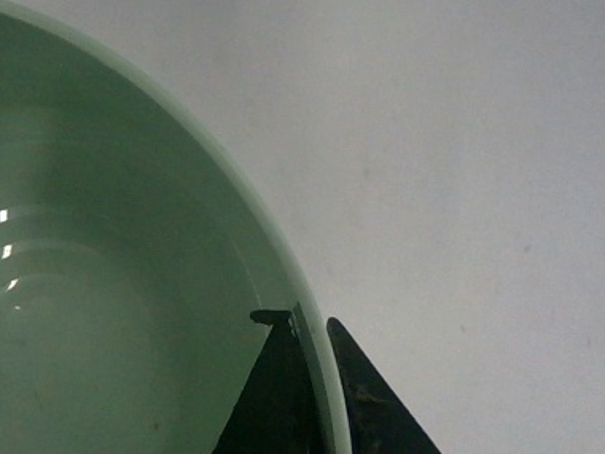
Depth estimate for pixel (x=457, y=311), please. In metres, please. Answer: About 0.218 metres.
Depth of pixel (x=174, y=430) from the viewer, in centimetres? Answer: About 12.1 centimetres.
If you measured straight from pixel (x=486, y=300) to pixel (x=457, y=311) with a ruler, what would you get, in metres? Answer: About 0.011 metres.
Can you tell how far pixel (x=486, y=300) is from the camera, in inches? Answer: About 8.7 inches.
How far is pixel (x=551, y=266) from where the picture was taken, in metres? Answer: About 0.230 metres.
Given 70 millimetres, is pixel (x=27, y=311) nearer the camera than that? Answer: No.
